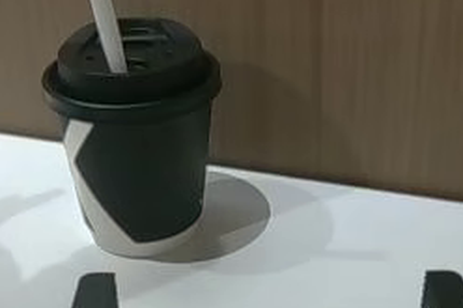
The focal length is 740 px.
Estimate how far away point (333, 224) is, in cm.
41.3
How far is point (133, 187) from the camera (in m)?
0.362
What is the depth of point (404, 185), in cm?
44.3
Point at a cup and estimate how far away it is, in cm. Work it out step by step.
Pixel: (139, 124)
Opposite edges: (68, 157), (210, 111)
Apparent span = √((210 - 68)² + (157 - 111)²) = 149 px
True span ≈ 7.4 cm
Depth = focal length · true span / apparent span = 740 · 7.4 / 149 = 36.8 cm
